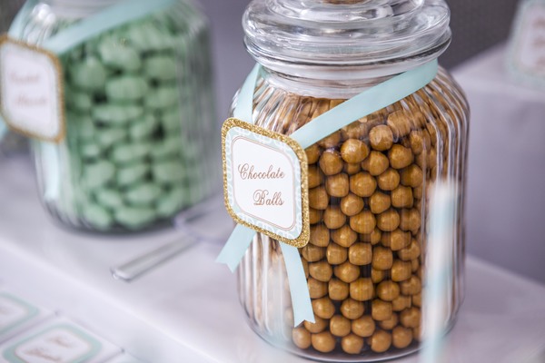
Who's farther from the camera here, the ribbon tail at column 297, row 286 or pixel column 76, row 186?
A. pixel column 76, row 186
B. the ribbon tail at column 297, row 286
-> A
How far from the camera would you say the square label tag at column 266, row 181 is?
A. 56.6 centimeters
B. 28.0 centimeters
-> A
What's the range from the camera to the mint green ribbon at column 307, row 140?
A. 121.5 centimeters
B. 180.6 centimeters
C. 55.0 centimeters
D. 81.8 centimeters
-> C
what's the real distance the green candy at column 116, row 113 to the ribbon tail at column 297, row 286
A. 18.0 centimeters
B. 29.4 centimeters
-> A
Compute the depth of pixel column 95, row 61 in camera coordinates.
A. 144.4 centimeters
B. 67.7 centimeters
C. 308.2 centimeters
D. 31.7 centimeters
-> B
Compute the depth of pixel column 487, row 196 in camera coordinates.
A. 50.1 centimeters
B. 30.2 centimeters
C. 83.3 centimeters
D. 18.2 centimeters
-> C
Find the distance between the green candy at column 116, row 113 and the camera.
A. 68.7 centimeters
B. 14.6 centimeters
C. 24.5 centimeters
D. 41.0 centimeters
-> A
